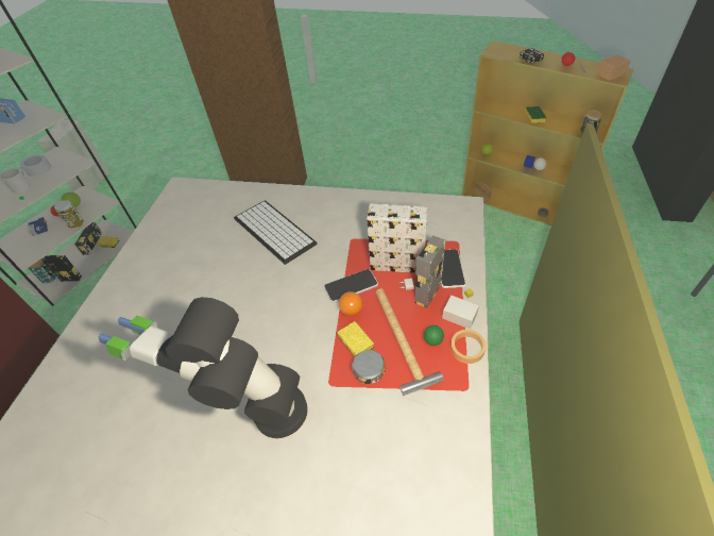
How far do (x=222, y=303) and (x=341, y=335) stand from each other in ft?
1.375

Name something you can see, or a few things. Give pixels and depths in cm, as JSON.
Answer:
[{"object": "ball", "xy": [434, 335], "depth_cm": 118.9}, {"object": "can", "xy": [368, 366], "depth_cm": 116.4}, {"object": "box", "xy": [429, 270], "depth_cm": 118.7}, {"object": "hammer", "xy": [407, 352], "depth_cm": 119.2}]

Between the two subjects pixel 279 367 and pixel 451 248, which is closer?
pixel 279 367

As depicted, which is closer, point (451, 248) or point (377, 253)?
point (377, 253)

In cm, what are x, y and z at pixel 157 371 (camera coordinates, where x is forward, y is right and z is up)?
(124.8, -51.9, -27.3)

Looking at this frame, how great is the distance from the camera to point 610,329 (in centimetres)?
105.8

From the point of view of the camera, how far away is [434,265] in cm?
120.5

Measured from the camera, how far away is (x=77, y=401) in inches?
47.66

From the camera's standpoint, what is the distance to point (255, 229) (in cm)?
156.6

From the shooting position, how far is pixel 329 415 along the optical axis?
1.125 metres

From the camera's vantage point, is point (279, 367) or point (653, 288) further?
point (653, 288)

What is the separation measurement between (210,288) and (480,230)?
88.8cm

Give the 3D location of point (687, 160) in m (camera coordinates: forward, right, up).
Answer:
(2.308, 1.805, 0.589)

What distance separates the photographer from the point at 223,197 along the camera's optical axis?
1717 mm

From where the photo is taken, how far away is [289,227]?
156.1 centimetres

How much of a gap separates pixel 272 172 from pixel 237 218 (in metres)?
1.293

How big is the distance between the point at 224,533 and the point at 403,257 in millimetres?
813

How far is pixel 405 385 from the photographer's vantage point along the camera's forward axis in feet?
3.706
